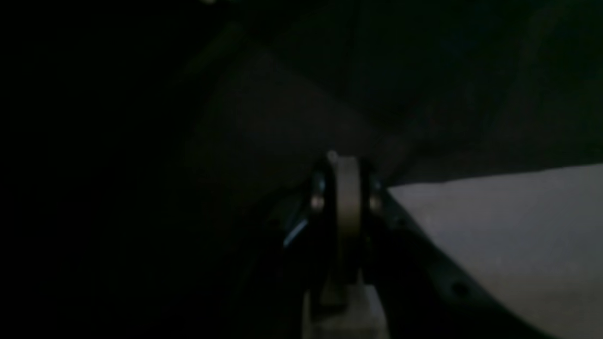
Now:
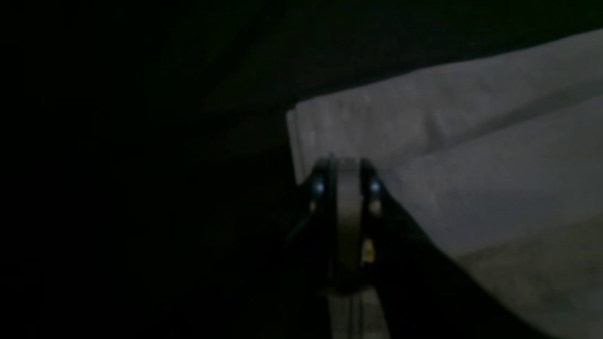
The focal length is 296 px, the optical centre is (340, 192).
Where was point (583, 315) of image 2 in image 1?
out of view
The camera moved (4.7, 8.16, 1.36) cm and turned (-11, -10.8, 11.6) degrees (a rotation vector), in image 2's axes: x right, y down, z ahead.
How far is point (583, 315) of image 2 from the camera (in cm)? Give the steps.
Same point in image 1: out of view, so can't triangulate
Estimated depth ≈ 14.9 cm
